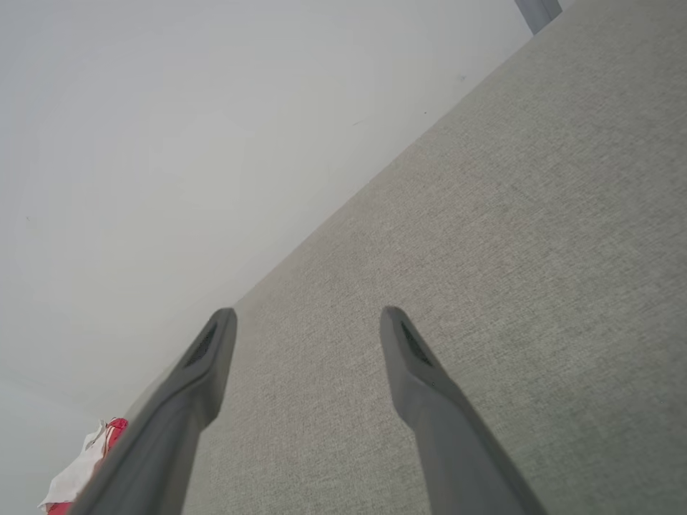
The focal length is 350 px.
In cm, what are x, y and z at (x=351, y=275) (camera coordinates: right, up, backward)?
(0.7, -1.6, -31.6)

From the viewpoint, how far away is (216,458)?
0.976ft

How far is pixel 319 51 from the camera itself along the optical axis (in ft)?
1.666

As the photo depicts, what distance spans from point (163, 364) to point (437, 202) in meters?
0.749

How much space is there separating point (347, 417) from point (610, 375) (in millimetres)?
140

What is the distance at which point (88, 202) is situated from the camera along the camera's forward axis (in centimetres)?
57.1

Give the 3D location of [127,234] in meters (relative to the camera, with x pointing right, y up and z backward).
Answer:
(-0.395, 0.041, -0.611)

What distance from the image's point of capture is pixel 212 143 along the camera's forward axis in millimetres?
551

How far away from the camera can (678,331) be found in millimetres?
148

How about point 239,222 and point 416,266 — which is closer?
point 416,266

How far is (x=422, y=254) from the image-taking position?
0.269 meters

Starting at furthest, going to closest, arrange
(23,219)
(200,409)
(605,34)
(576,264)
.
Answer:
1. (23,219)
2. (605,34)
3. (576,264)
4. (200,409)

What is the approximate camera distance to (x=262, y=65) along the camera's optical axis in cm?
50.7

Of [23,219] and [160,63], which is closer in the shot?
[160,63]

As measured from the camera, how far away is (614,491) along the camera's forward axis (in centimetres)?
13.5

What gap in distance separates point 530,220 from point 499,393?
0.103 metres

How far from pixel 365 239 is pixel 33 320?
0.787 meters

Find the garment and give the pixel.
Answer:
[86,465]
